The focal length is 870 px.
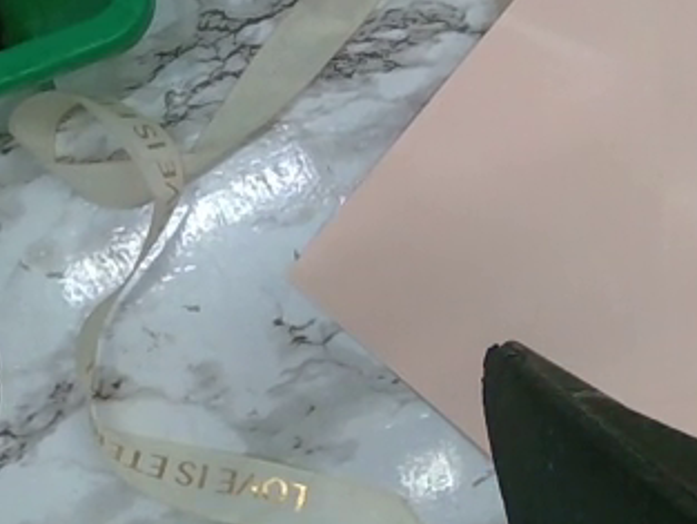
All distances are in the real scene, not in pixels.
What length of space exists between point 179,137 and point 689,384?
0.21m

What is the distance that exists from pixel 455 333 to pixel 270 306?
0.230ft

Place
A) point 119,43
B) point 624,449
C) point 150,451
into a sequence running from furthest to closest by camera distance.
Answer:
1. point 150,451
2. point 119,43
3. point 624,449

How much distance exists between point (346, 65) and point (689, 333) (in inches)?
6.41

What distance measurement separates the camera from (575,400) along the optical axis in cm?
11.6

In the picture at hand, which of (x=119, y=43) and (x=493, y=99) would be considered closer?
(x=119, y=43)

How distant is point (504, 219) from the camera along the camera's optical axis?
1.090 ft

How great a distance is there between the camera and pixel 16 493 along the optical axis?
325mm

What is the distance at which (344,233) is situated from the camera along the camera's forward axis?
32.9 cm

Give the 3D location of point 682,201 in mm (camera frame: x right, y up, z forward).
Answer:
(124, 22, 336)

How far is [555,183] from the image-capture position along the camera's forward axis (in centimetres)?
33.3

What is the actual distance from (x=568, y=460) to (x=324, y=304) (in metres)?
0.22

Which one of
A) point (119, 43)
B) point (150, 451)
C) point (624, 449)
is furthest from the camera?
point (150, 451)

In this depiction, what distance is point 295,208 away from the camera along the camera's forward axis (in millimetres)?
329

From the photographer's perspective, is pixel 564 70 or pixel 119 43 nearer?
pixel 119 43

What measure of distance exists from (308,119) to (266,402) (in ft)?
0.35

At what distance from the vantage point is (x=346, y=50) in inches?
12.94

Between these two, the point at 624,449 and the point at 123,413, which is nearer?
the point at 624,449

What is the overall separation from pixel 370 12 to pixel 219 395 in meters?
0.15

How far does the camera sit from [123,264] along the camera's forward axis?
0.33 m

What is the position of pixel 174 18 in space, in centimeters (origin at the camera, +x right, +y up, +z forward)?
(-6.6, 9.2, 32.5)

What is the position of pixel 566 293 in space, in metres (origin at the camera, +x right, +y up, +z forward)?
(0.081, -0.012, 0.334)

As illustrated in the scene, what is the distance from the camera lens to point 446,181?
331 mm
